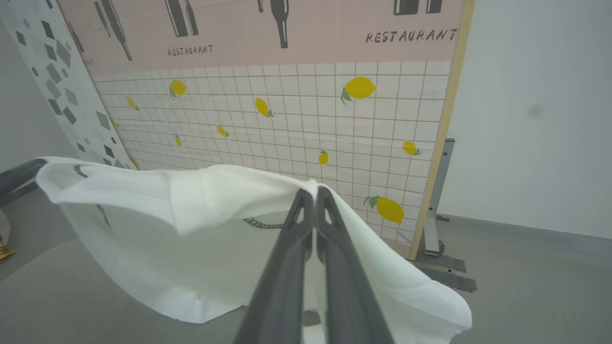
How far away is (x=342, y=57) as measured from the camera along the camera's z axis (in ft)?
1.708

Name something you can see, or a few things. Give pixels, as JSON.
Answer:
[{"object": "garment", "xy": [191, 201]}]

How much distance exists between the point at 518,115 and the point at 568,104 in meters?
0.101

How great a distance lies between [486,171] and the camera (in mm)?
679

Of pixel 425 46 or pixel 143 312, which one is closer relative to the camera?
pixel 143 312

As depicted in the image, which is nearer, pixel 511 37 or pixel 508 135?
pixel 511 37

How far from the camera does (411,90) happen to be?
0.499 metres

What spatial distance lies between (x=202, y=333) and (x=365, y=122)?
51.1cm

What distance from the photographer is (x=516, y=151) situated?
0.622 m

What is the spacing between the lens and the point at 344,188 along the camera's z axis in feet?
2.298

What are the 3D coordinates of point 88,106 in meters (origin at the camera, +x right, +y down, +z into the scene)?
(-0.938, -0.276, 0.981)

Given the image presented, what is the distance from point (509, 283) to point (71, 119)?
186.1cm

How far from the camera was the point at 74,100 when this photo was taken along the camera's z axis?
100.6 centimetres

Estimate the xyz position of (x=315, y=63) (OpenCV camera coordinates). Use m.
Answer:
(0.024, -0.249, 0.550)

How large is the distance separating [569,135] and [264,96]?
0.786 m

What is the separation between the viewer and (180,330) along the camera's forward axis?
303 millimetres

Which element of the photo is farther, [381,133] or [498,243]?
[498,243]

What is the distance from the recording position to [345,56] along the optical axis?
0.518 m
